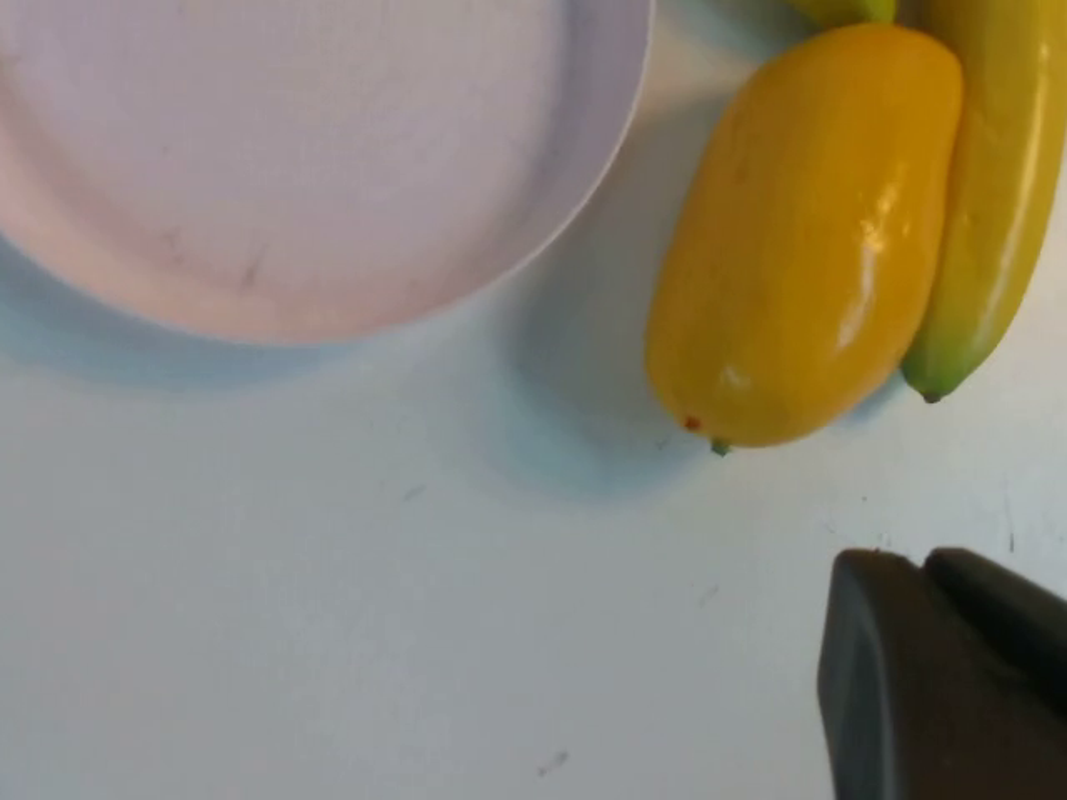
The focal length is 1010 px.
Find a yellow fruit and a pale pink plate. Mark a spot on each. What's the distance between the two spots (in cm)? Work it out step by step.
Yellow fruit: pixel (797, 275), depth ≈ 22.7 cm
Pale pink plate: pixel (245, 170), depth ≈ 26.1 cm
Offset in the image plane ≈ 13.6 cm
Depth offset = 26.1 - 22.7 = 3.4 cm
Distance = √(offset in the image plane² + depth offset²) = √(13.6² + 3.4²) = 14.0 cm
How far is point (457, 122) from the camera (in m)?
0.27
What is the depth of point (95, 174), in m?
0.25
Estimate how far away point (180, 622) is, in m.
0.25
